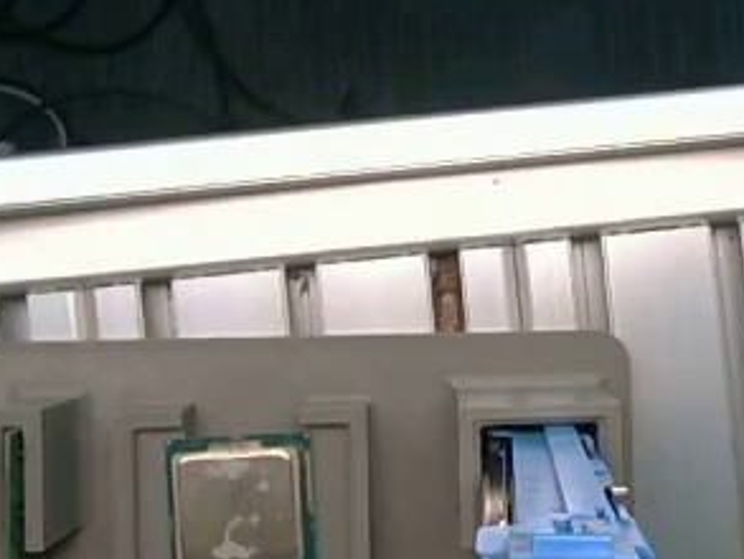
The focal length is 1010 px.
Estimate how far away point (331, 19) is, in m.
1.107
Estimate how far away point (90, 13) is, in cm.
109.3
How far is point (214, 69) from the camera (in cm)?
109.8
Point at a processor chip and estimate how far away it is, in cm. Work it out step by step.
Pixel: (239, 489)
Edges: (174, 511), (311, 504)
Span in the image = sqrt((311 - 174)^2 + (511 - 504)^2) = 137 px
True span ≈ 3.5 cm
Distance = focal length * true span / span in the image = 1010 * 3.5 / 137 = 25.8 cm
